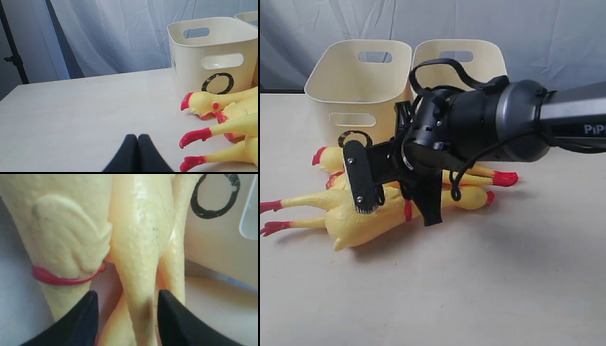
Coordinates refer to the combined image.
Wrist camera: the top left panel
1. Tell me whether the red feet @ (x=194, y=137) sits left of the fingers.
Nope.
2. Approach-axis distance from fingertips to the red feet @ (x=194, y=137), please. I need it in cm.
14.7 cm.
